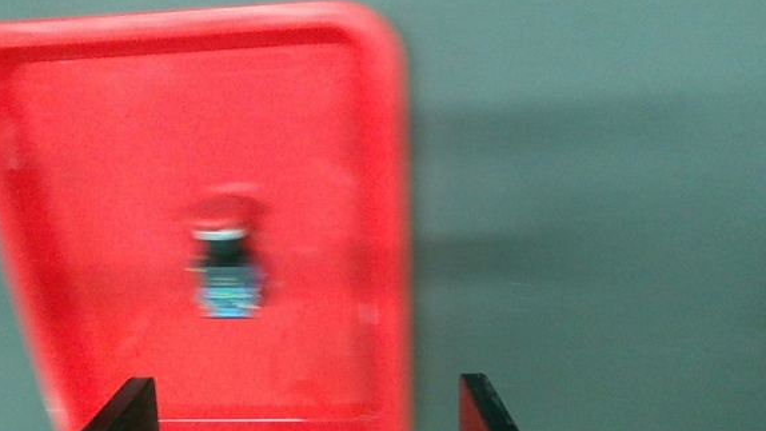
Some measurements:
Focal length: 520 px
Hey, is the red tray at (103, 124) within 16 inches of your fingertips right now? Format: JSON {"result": true}
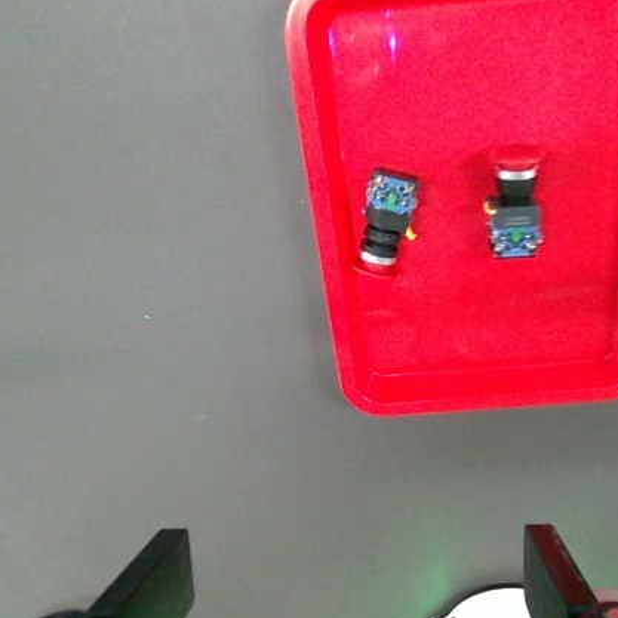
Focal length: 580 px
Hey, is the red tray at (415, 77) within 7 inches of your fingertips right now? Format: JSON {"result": false}
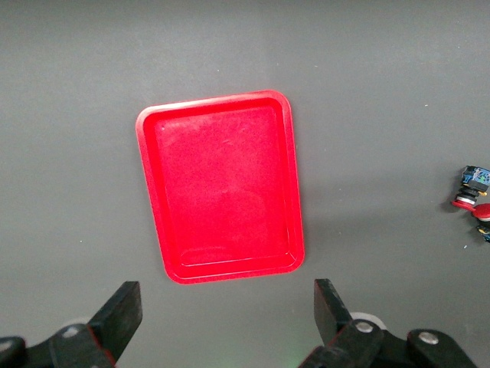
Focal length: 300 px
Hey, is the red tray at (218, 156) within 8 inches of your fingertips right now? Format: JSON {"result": false}
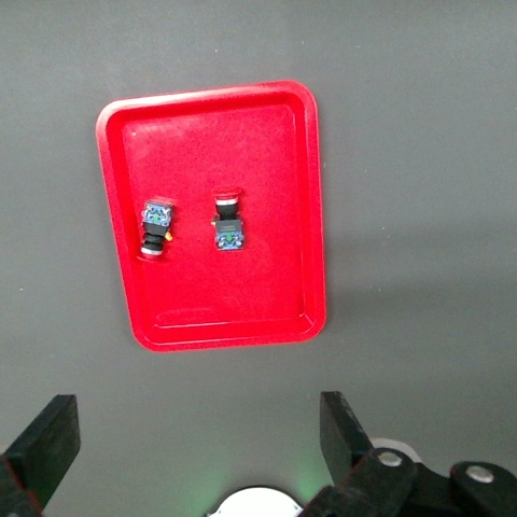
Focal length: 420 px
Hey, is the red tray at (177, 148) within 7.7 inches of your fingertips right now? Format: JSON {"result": false}
